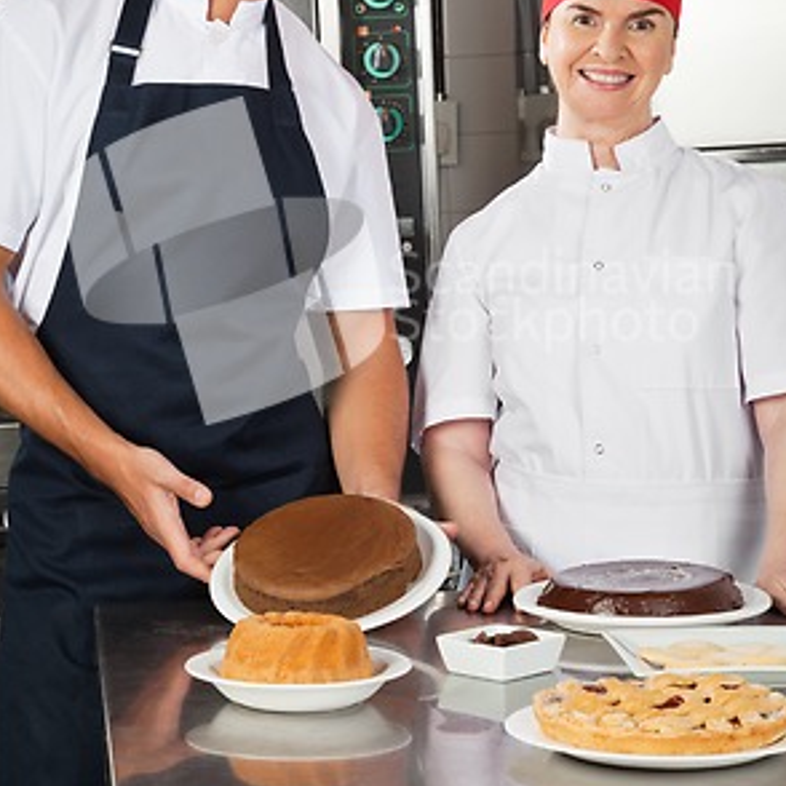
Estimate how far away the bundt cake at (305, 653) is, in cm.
150.0
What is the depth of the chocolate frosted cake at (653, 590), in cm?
174.0
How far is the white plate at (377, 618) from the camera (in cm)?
182.1
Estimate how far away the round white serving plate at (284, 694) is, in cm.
149.2
